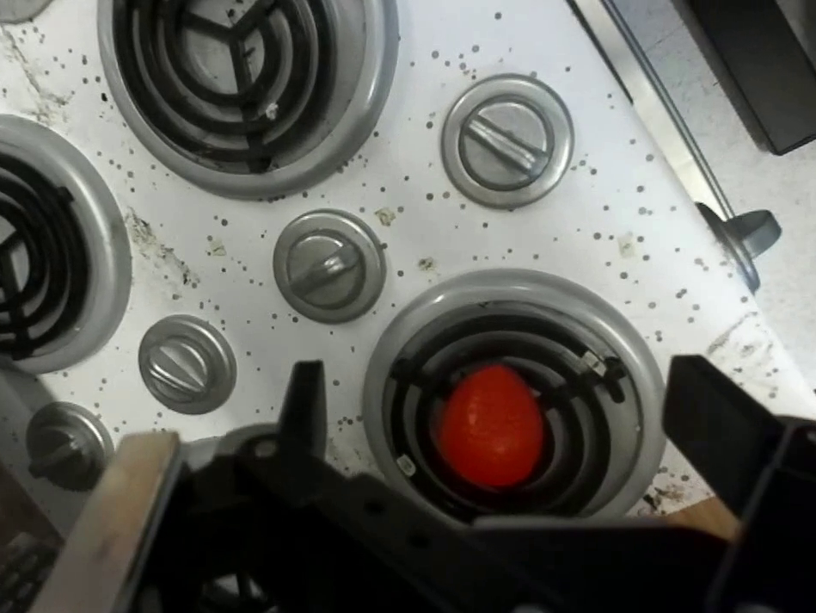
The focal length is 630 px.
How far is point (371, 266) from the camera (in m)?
0.289
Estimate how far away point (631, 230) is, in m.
0.263
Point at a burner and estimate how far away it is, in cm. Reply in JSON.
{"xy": [512, 284], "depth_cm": 27.3}
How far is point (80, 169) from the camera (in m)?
0.310
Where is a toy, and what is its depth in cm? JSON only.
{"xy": [492, 427], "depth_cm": 26.1}
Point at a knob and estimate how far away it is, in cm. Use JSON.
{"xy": [329, 266], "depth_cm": 28.3}
